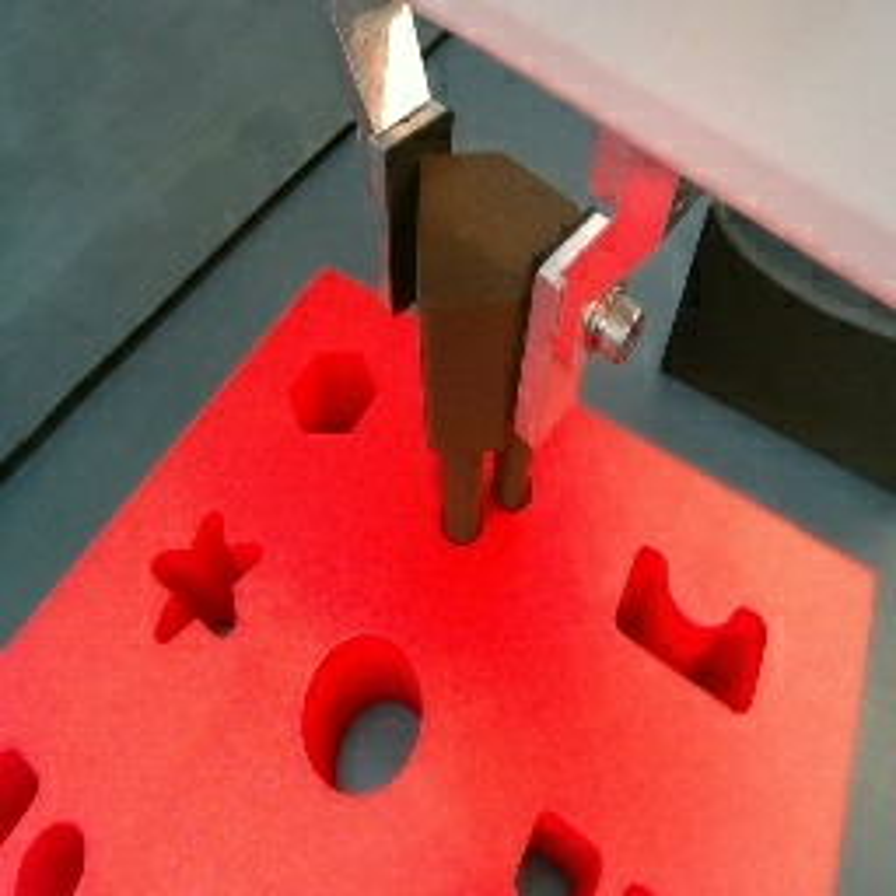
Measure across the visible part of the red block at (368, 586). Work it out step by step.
Real span ≈ 26.0 cm
Endpoints: (61, 586), (869, 586)
Span in the image = 869 - 61 = 808 px
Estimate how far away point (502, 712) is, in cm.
15.7
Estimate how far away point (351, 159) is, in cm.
38.6
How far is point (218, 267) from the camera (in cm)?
33.8
